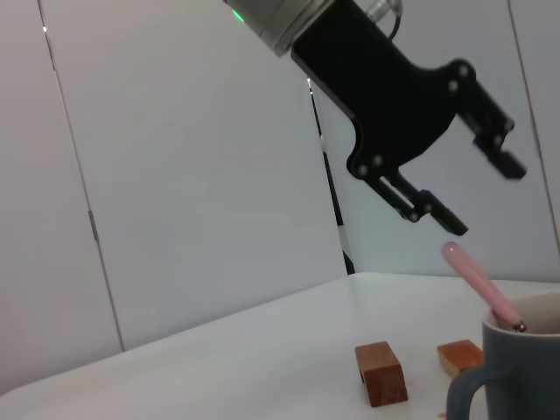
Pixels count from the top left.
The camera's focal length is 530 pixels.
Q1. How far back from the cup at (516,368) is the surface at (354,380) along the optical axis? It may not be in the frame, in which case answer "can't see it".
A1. 221 mm

